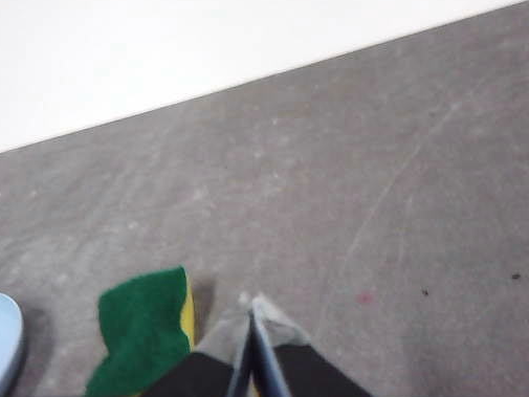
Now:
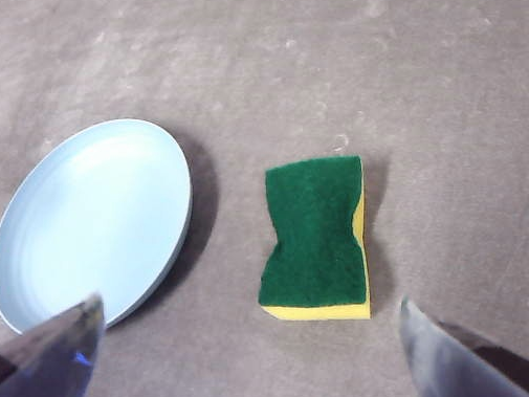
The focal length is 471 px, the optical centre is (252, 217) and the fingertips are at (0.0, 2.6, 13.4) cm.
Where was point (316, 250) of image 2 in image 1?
[143, 341]
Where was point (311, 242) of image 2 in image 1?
[138, 336]
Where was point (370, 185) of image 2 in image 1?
[200, 301]
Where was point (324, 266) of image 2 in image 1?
[150, 352]
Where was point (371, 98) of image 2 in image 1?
[198, 246]
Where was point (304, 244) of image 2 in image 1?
[131, 341]
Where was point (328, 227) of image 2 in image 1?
[155, 324]
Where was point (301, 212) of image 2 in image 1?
[130, 315]
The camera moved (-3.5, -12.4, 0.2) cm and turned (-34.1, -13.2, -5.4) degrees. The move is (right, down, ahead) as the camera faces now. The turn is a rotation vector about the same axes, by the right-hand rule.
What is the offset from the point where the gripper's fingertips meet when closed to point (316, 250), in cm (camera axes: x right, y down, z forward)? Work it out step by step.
Match in image 1: (143, 341)
Lens distortion: small
Corrected for the turn = (143, 341) rotated by (34.1, 13.2, 5.4) degrees = (258, 45)
Parallax in y = 45 − 250 = -205 px
Pixels from centre = 45 − 217 = -172 px
Depth = (focal length × move down − pixels from centre × move ahead) / parallax = (471 × (-12.4) − (-172) × 0.2) / (-205) = (-5840.4 − (-34.4)) / (-205) = -5806 / (-205) = 28.3 cm
Right of the camera = (x − centre x) × depth / focal length = (316 − 252) × 28.3 / 471 = 3.8 cm
Down from the camera = (y − centre y) × depth / focal length = (250 − 217) × 28.3 / 471 = 2.0 cm
From the fingertips = (right, down, depth) − fingertips = (3.8, 2.0, 28.3) − (0.0, 2.6, 13.4) = (3.8, -0.6, 14.9) cm
Is that point where the fingertips would close? no
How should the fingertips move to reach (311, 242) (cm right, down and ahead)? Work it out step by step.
Match in image 1: (138, 336)
Lens distortion: small
Corrected for the turn = (138, 336) rotated by (34.1, 13.2, 5.4) degrees = (253, 40)
Parallax in y = 40 − 242 = -202 px
Pixels from centre = 40 − 217 = -177 px
Depth = (focal length × move down − pixels from centre × move ahead) / parallax = (471 × (-12.4) − (-177) × 0.2) / (-202) = (-5840.4 − (-35.4)) / (-202) = -5805 / (-202) = 28.7 cm
Right of the camera = (x − centre x) × depth / focal length = (311 − 252) × 28.7 / 471 = 3.6 cm
Down from the camera = (y − centre y) × depth / focal length = (242 − 217) × 28.7 / 471 = 1.5 cm
From the fingertips = (right, down, depth) − fingertips = (3.6, 1.5, 28.7) − (0.0, 2.6, 13.4) = (3.6, -1.1, 15.3) cm
Is that point where the fingertips would close? no
